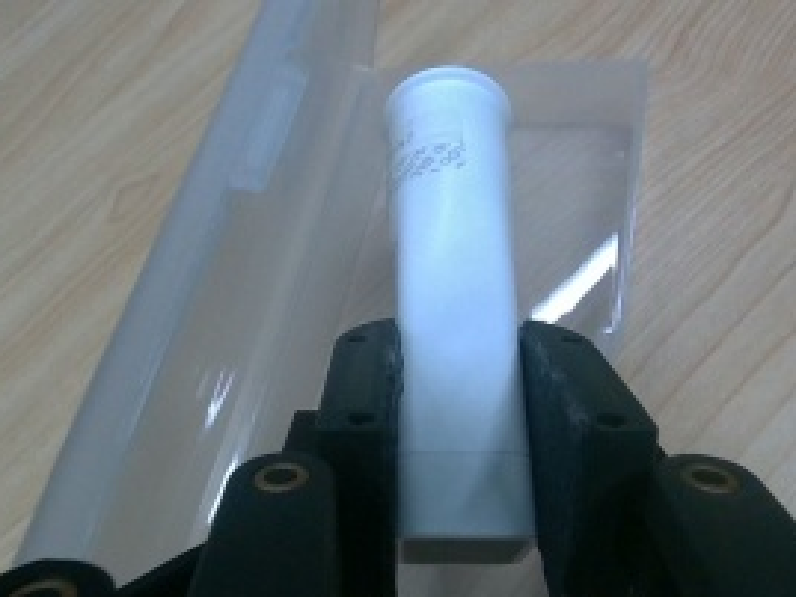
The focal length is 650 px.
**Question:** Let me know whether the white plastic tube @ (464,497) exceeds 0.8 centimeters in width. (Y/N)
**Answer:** Y

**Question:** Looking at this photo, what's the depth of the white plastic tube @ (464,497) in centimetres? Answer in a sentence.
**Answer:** The camera sees the white plastic tube @ (464,497) at a depth of 9.1 centimeters.

